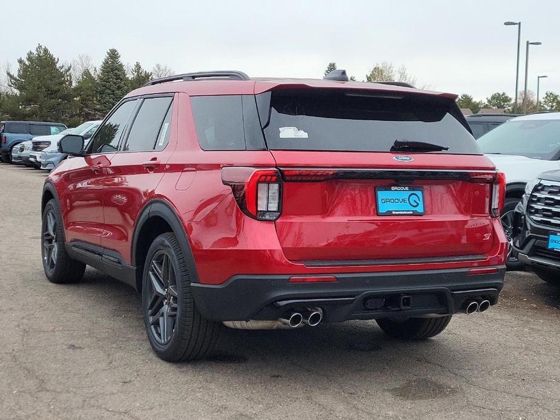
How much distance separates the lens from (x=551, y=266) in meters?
6.31

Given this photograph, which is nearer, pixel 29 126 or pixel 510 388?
pixel 510 388

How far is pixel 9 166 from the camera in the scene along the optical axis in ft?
102

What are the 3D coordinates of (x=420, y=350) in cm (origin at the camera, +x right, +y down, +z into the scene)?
(98, 97, 507)

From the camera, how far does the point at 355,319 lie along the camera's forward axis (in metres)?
3.96

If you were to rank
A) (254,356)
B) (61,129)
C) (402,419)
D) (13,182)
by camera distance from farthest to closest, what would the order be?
1. (61,129)
2. (13,182)
3. (254,356)
4. (402,419)

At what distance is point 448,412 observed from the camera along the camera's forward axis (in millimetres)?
3857

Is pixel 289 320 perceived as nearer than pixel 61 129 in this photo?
Yes

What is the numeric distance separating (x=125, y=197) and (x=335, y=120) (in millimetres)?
1800

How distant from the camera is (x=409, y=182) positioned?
13.5ft

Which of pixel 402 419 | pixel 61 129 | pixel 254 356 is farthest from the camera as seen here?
pixel 61 129

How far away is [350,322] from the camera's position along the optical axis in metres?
5.82

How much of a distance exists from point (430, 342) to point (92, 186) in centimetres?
293

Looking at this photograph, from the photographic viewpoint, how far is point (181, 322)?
4297 millimetres

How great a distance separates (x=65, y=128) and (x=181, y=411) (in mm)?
29261

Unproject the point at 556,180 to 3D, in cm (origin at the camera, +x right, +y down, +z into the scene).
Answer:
(248, -27, 654)

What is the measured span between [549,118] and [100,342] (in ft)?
22.2

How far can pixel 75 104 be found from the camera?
205 ft

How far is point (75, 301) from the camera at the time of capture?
20.5 ft

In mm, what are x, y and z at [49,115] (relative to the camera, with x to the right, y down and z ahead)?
(-19216, -7843, 60781)

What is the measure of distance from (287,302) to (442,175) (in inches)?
46.5

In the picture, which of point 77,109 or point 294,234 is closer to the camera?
point 294,234

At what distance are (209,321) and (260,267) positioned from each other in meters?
0.69
